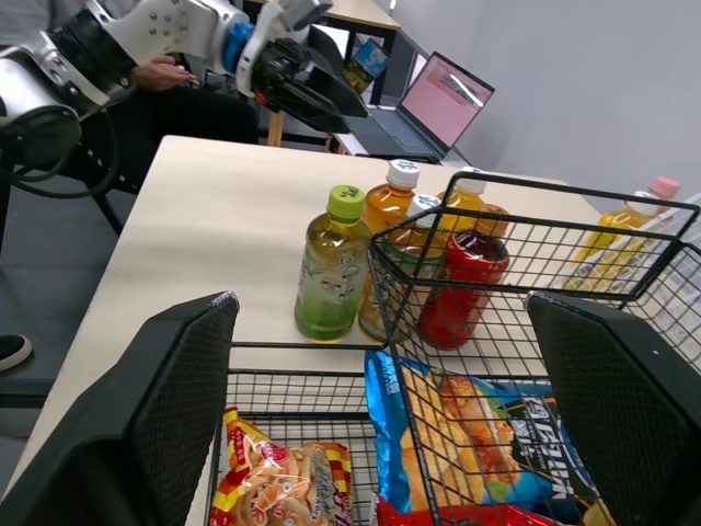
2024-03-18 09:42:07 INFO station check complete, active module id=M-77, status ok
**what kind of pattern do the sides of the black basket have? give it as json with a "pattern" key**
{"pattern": "wire grid"}

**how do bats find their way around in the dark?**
most bats use echolocation, making high-pitched calls and listening for the echoes.

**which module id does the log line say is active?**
module M-77

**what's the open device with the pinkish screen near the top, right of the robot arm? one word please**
laptop

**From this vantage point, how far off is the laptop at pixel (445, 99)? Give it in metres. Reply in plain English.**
Approximately 1.196 m.

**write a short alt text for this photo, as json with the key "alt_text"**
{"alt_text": "a gripper's view of bottled drinks and snack packets in and around black wire baskets on a pale table, with a robot arm in the background"}

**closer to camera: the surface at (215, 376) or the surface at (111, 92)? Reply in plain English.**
The surface at (215, 376) is closer.

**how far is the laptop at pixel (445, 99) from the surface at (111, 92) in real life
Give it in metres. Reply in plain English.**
approx 1.002 m

